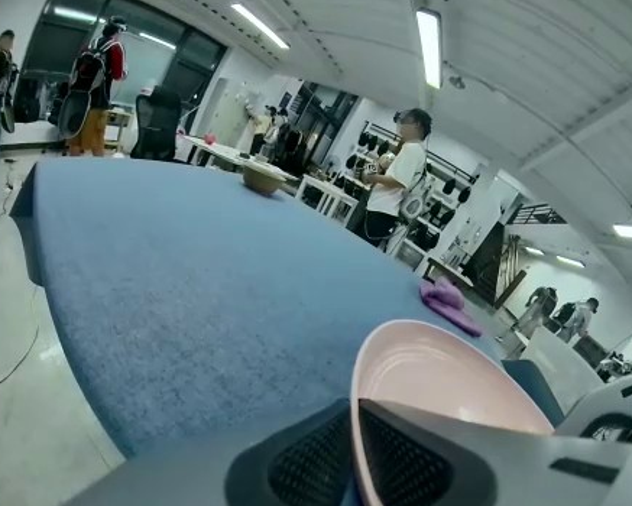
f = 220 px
Let me know the depth of the spot at pixel (159, 366).
a: 5.7 centimeters
b: 9.3 centimeters
Answer: b
Determine the distance from the spot at pixel (279, 365) to the spot at pixel (424, 104).
a: 406.5 centimeters
b: 215.9 centimeters
c: 765.5 centimeters
d: 114.6 centimeters
Answer: a
Is the spot at pixel (424, 104) nearer the camera than the spot at pixel (190, 236), or is it the reverse?
a: the spot at pixel (424, 104)
b: the spot at pixel (190, 236)
Answer: b
So how far is the spot at pixel (266, 201) from the spot at pixel (180, 152)?
a: 421.2 centimeters
b: 217.3 centimeters
Answer: b
If I drew a straight line from the spot at pixel (313, 269) to the spot at pixel (159, 366), how long would it be?
a: 9.6 centimeters
b: 20.6 centimeters
Answer: b
